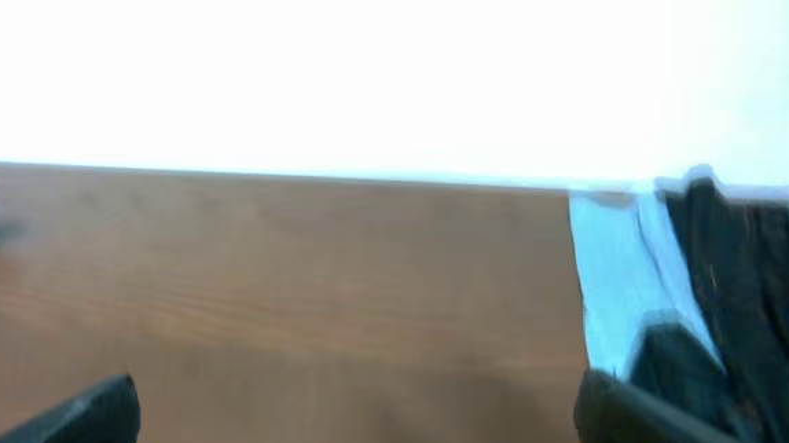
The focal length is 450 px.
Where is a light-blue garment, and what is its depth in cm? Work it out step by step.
Location: (627, 249)
Edge pixels: (583, 289), (687, 272)
Apparent size = √((687 - 583)² + (289 - 272)²) = 105 px
Real size ≈ 11.1 cm
Depth = focal length × real size / apparent size = 450 × 11.1 / 105 = 47.6 cm
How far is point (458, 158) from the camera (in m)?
0.641
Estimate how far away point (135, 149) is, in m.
0.731
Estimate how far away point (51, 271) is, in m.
0.524
